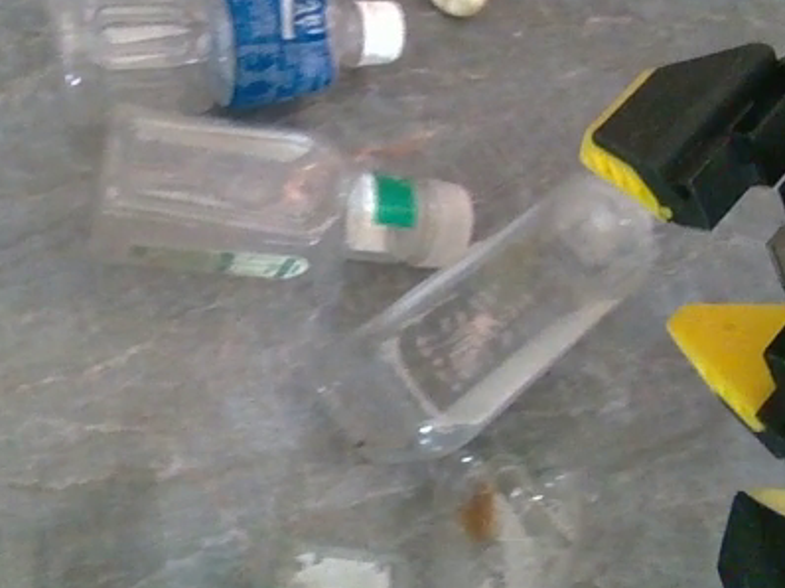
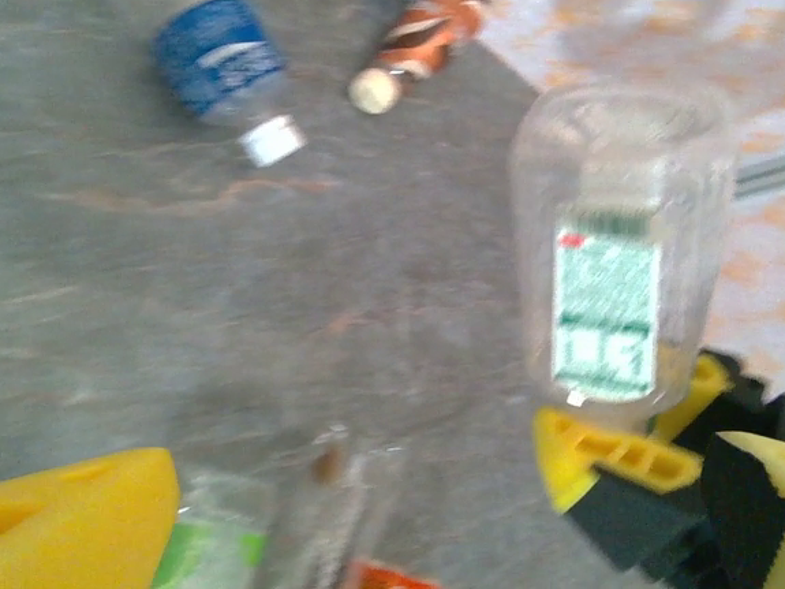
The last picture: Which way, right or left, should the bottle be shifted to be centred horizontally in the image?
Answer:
left
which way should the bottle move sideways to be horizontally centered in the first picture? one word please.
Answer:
right
